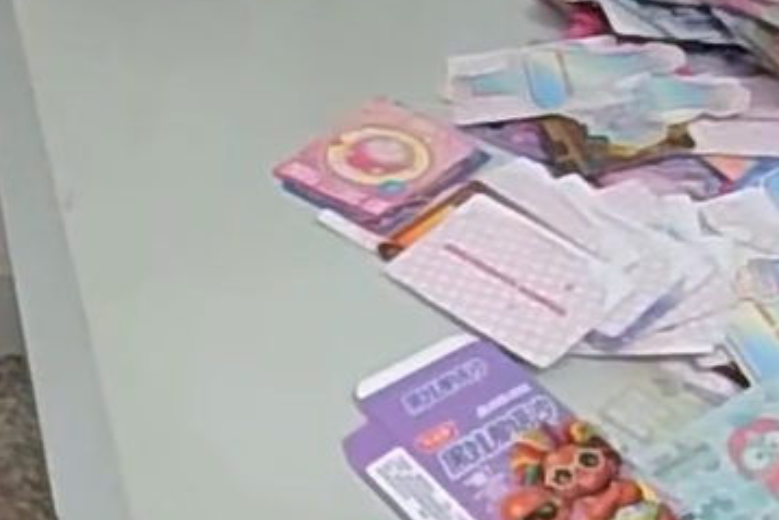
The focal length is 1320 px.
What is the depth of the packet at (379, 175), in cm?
62.2
